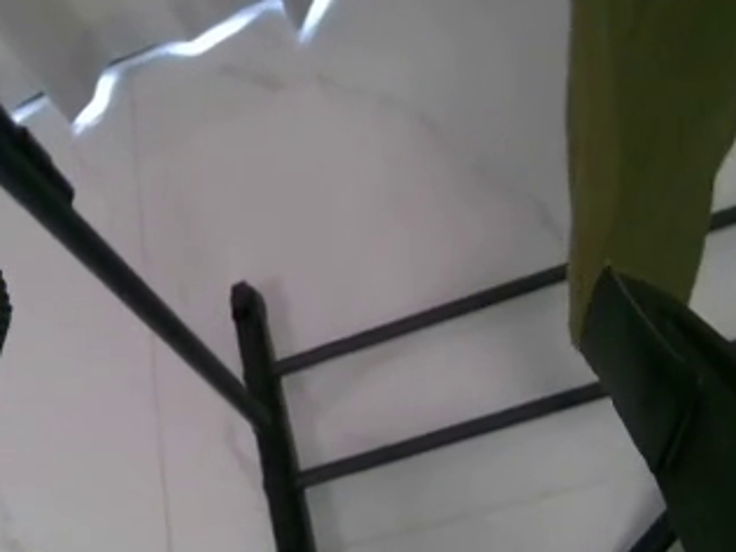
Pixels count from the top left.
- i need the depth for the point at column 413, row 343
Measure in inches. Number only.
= 35.1
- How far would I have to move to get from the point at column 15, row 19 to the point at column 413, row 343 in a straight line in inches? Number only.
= 30.4
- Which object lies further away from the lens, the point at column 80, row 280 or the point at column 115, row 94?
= point at column 115, row 94
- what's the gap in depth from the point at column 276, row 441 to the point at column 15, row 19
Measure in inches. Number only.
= 10.4
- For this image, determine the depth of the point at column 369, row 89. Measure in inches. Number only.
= 44.1
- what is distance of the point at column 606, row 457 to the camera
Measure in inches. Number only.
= 30.9
